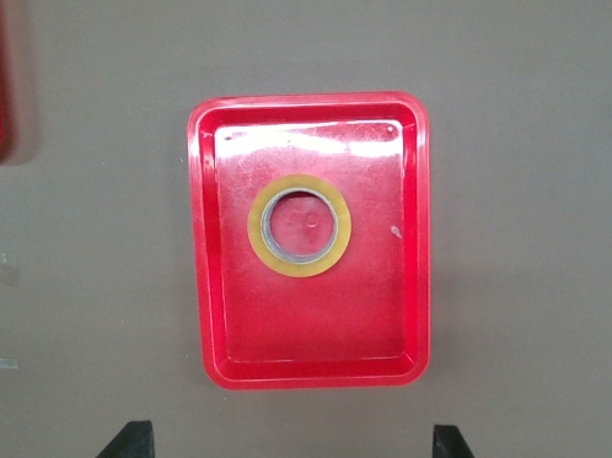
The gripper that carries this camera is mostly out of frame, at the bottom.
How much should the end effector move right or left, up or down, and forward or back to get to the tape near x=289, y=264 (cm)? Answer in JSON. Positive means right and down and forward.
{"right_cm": -2.9, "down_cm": -1.7, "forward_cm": 36.0}
